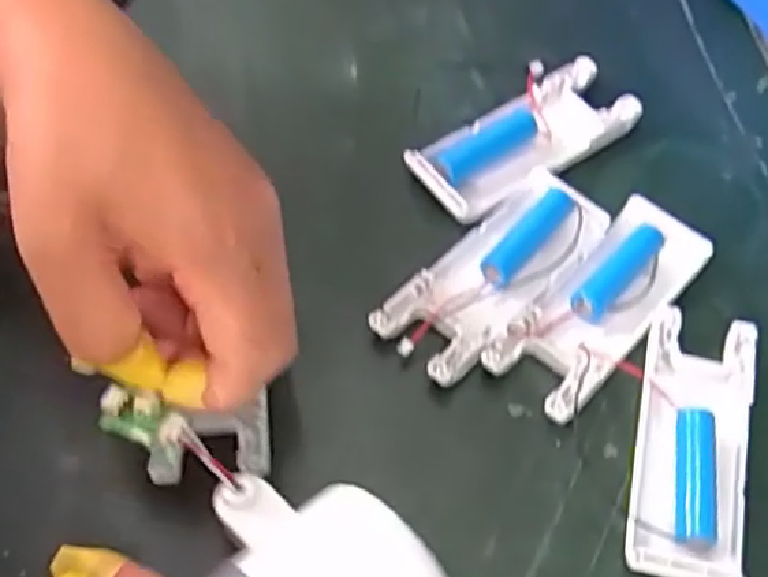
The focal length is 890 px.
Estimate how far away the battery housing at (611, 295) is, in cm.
34.9
